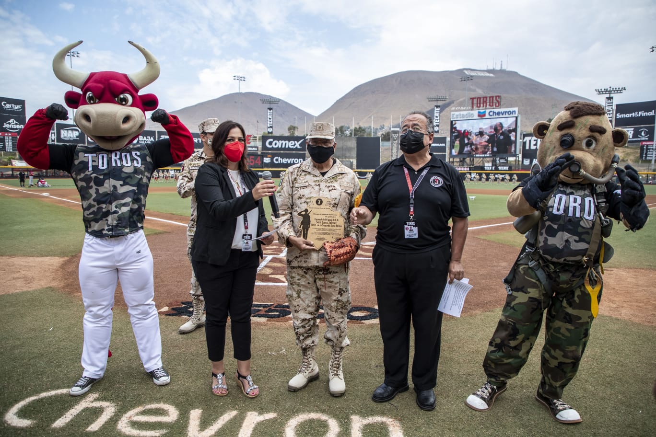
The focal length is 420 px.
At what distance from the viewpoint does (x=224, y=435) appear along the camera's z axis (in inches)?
115

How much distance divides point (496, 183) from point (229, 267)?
4926 centimetres

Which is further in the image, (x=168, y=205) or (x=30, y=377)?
(x=168, y=205)

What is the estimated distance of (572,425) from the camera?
311cm

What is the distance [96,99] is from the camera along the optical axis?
11.4ft

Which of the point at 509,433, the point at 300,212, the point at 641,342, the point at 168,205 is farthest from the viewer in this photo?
the point at 168,205

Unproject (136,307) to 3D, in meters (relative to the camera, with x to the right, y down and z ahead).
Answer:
(-1.67, 0.78, 3.69)

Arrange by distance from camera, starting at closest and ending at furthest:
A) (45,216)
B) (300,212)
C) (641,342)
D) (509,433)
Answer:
(509,433), (300,212), (641,342), (45,216)

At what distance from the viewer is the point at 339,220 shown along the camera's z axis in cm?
360

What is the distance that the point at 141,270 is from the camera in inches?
142

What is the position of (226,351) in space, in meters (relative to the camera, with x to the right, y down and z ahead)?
(-1.05, 1.38, 4.38)

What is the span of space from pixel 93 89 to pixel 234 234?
1646mm

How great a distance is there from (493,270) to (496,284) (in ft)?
3.39

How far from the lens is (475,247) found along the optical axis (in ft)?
32.7

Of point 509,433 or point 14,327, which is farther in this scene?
point 14,327

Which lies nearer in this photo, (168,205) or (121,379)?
(121,379)

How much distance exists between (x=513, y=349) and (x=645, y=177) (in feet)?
187

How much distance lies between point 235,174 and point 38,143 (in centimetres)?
157

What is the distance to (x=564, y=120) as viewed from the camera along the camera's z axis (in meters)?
3.31

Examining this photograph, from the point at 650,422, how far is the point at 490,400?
1.11 meters

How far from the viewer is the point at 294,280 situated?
3.66 meters

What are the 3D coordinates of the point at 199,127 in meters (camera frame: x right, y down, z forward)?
(-1.52, -1.08, 5.02)

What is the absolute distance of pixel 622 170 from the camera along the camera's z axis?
3.06 metres
